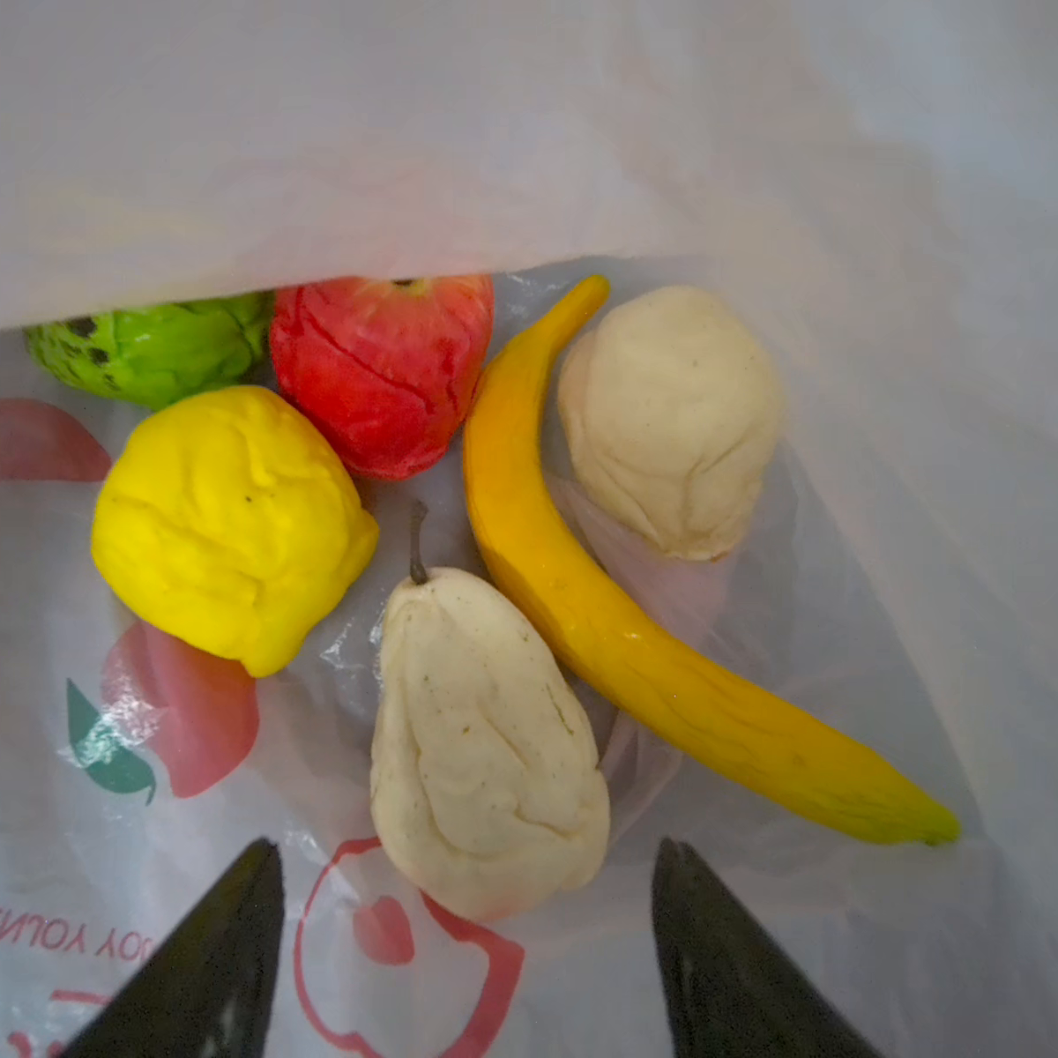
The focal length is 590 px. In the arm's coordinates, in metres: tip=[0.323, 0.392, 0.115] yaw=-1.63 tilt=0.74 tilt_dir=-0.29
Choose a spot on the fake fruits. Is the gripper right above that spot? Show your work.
Fake fruits: pixel (387, 376)
Spot straight below the gripper: (425, 810)
Offset right in the image ≈ -0.013 m
Offset up in the image ≈ 0.100 m
Image right, in the arm's axes = (cos(yaw), sin(yaw)) = (cos(-1.63), sin(-1.63)) = (-0.059, -0.998)
Image up, in the arm's axes = (-sin(yaw), cos(yaw)) = (0.998, -0.059)
Move = offset right × image right + offset up × image up = -0.013 × (-0.059, -0.998) + 0.100 × (0.998, -0.059) = (0.101, 0.007) m
Target = tip + move = (0.323, 0.392) + (0.101, 0.007) = (0.424, 0.399) m
Length of the move = √(0.101² + 0.007²) = 0.101 m
Lined up (within 0.02 m)? 0.101 ≥ 0.02, so no
